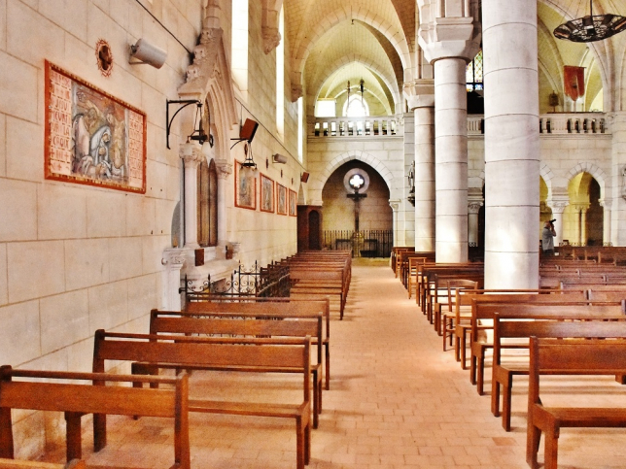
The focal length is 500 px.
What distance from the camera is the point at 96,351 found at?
3.69m

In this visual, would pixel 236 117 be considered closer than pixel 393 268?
Yes

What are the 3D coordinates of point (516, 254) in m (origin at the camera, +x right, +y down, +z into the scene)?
(2.70, 0.27, 6.71)

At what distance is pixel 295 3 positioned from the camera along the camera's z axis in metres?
16.3

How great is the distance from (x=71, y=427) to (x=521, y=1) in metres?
7.04

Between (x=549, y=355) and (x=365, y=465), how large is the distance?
4.79 feet

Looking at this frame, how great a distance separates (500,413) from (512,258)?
9.33 ft

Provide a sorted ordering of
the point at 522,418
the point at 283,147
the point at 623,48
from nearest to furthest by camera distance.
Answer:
the point at 522,418 → the point at 283,147 → the point at 623,48

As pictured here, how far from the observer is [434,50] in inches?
429

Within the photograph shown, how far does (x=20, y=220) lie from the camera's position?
332 centimetres

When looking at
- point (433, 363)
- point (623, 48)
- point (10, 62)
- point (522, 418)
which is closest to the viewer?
point (10, 62)

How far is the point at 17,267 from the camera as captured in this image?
10.7ft

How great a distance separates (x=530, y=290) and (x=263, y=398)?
12.1 feet

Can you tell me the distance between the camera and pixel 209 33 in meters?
7.17

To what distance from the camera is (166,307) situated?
5899mm

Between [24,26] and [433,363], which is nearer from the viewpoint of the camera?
[24,26]

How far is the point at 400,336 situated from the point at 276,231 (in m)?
7.39

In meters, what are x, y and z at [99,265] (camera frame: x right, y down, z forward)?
(-1.85, 0.27, 4.33)

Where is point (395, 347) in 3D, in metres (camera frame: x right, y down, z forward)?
(1.13, 1.55, 6.93)

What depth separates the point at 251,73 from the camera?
10.6 metres

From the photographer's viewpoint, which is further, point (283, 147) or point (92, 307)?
point (283, 147)

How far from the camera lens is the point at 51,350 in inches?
143

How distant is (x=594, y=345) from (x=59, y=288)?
384cm
